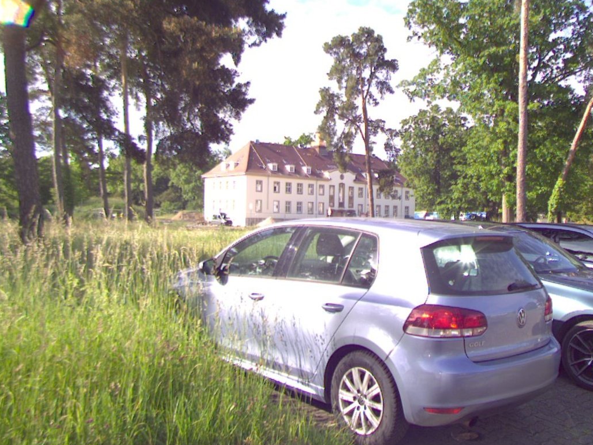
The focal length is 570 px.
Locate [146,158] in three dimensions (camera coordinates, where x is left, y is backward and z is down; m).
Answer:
(2.74, -10.85, -1.14)

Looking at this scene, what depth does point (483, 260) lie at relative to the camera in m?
4.55

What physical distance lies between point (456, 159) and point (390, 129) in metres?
19.0

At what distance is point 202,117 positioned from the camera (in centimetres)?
867

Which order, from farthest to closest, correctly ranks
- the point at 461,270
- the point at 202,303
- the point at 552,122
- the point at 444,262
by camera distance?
the point at 552,122
the point at 202,303
the point at 461,270
the point at 444,262

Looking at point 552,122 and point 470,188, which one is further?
point 470,188

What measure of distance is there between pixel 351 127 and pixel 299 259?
59.9 m

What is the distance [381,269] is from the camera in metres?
3.74

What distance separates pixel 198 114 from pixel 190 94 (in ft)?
5.16

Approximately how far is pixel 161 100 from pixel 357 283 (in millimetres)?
9372

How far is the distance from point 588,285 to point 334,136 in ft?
191

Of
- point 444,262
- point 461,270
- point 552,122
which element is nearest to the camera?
point 444,262

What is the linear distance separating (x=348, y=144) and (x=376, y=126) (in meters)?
3.68

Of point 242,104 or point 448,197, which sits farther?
point 448,197

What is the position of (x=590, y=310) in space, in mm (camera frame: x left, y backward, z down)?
(-2702, -5056, 775)

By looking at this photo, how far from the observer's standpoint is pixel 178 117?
8.74 metres

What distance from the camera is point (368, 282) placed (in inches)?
152

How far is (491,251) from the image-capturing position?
12.9 feet

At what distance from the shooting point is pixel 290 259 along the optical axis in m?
4.54

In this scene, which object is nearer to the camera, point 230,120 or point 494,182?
point 230,120

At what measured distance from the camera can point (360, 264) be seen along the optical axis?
427cm

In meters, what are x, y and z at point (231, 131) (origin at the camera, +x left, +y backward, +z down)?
(0.97, -8.74, -1.32)

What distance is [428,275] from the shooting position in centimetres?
363
